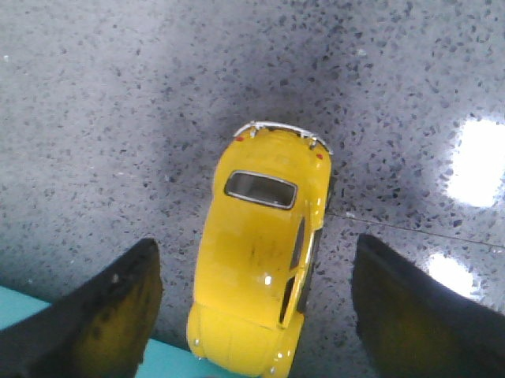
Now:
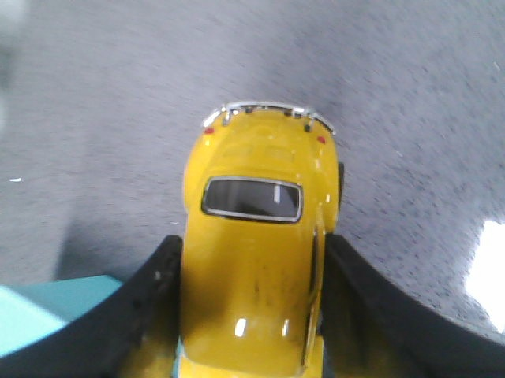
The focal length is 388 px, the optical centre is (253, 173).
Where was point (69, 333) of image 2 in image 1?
on the gripper
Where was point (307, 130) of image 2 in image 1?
moved
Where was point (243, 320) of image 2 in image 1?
moved
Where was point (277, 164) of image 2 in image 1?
moved
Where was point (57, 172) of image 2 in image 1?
out of view
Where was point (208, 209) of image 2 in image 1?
moved
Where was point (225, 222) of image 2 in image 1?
moved
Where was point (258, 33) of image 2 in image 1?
out of view
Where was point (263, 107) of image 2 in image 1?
moved
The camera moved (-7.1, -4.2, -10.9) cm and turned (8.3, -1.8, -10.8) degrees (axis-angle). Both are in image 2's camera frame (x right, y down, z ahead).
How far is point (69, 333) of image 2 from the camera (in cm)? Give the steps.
Match in image 1: it moves with the camera, so can't triangulate
Depth by eye ≈ 6.4 cm
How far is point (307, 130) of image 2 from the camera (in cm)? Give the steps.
Match in image 1: it moved, so can't triangulate
Depth by eye ≈ 12.2 cm
